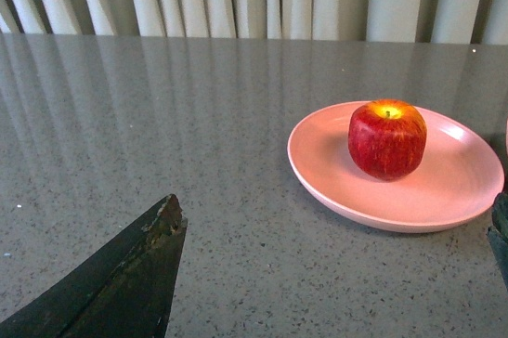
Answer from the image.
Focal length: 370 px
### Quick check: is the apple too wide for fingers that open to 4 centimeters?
yes

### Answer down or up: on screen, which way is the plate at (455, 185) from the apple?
down

